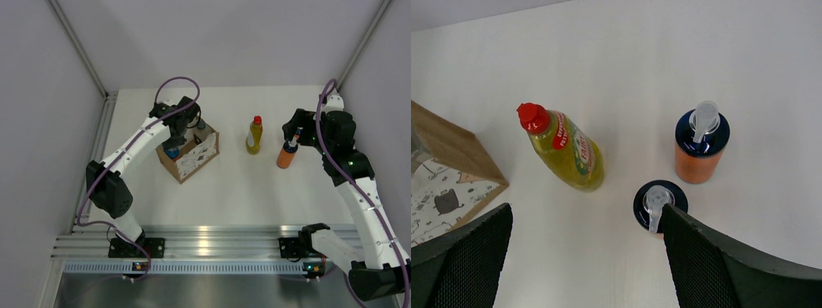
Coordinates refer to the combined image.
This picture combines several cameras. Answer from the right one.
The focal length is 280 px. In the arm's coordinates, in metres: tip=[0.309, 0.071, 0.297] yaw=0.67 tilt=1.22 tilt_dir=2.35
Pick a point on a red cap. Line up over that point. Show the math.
Red cap: at (534, 118)
Going straight down, the gripper lands at: (641, 245)
Offset right in the image ~ -0.078 m
Offset up in the image ~ 0.108 m
Image right, in the arm's axes = (cos(yaw), sin(yaw)) = (cos(0.67), sin(0.67)) = (0.784, 0.621)
Image up, in the arm's axes = (-sin(yaw), cos(yaw)) = (-0.621, 0.784)
Move = offset right * image right + offset up * image up = -0.078 * (0.784, 0.621) + 0.108 * (-0.621, 0.784) = (-0.128, 0.036) m
New position = tip + move = (0.309, 0.071) + (-0.128, 0.036) = (0.181, 0.107) m
Length of the move = sqrt((-0.128)**2 + 0.036**2) = 0.133 m
Already lined up (within 0.02 m)? 0.133 >= 0.02, so no
